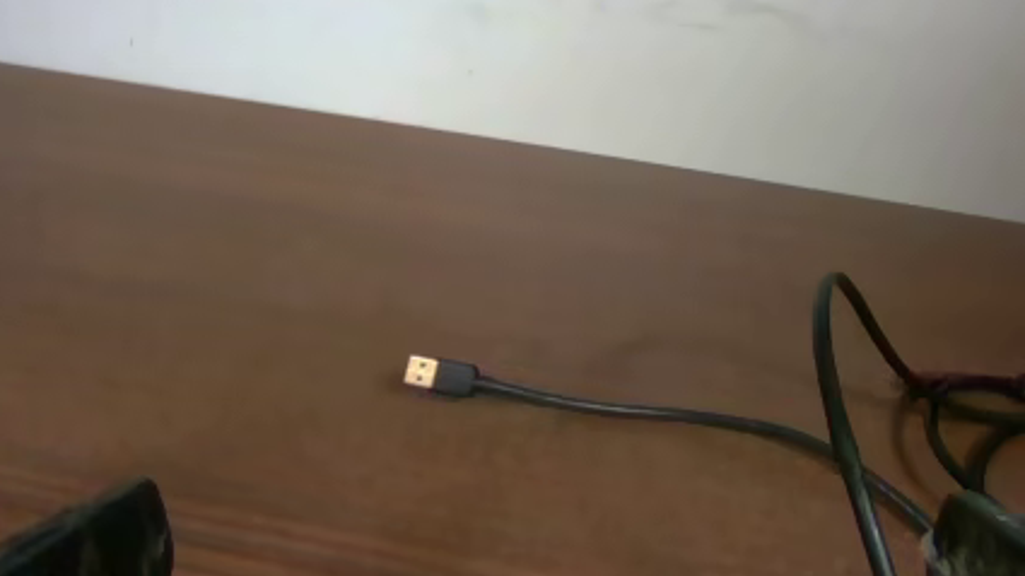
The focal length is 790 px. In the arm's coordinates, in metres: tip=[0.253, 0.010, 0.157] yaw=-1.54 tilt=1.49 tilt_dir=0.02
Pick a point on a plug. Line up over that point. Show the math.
Plug: at (423, 374)
Where the gripper would land: below the picture
Offset right in the picture ≈ -0.041 m
Offset up in the picture ≈ 0.206 m
Picture right, in the arm's axes = (cos(yaw), sin(yaw)) = (cos(-1.54), sin(-1.54)) = (0.031, -1.000)
Picture up, in the arm's axes = (-sin(yaw), cos(yaw)) = (1.000, 0.031)
Move = offset right · picture right + offset up · picture up = -0.041 · (0.031, -1.000) + 0.206 · (1.000, 0.031) = (0.205, 0.047) m
New position = tip + move = (0.253, 0.010) + (0.205, 0.047) = (0.458, 0.057) m
Length of the move = √(0.205² + 0.047²) = 0.210 m
Already lined up (within 0.02 m)? 0.210 ≥ 0.02, so no
